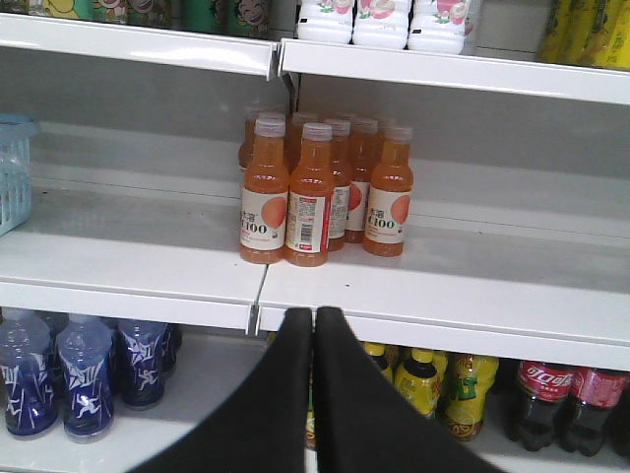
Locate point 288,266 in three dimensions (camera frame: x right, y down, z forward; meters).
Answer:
(-0.034, 0.065, 0.692)

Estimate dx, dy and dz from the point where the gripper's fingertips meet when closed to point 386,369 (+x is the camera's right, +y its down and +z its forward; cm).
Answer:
(10.6, 18.3, 58.2)

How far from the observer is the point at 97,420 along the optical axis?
0.738 m

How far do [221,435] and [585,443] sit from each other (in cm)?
92.4

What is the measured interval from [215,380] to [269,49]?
640 mm

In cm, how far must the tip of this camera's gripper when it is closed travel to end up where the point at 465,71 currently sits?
42.1

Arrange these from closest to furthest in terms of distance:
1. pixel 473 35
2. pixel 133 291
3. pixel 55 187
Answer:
1. pixel 133 291
2. pixel 473 35
3. pixel 55 187

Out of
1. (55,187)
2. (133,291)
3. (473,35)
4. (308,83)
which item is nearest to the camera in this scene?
(133,291)

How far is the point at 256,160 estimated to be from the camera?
65.5 centimetres

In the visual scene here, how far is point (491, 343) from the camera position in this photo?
58.6 centimetres

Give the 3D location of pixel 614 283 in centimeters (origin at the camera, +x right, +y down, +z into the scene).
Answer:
(46.0, 9.5, 74.6)

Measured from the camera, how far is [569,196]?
0.886 metres

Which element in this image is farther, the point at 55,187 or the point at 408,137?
the point at 55,187

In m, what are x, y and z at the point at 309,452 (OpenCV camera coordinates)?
(-0.005, 0.356, 0.752)

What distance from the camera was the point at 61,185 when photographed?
906 mm

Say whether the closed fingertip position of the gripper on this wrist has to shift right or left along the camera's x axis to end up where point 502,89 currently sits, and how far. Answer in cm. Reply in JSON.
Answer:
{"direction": "right", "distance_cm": 18.4}

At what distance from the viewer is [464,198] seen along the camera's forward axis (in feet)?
2.939

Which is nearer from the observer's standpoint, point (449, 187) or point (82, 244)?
point (82, 244)

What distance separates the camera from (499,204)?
89.6cm

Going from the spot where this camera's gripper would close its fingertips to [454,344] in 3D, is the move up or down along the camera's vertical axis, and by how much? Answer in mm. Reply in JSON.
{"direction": "down", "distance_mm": 118}

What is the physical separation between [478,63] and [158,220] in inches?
21.78

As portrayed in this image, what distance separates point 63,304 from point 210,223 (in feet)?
0.923

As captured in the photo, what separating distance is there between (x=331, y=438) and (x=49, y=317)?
77.1cm

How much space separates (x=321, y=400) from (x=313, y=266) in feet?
1.987

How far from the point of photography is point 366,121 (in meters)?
0.767

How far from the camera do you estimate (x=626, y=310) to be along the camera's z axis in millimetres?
662

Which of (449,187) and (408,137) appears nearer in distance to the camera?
(408,137)
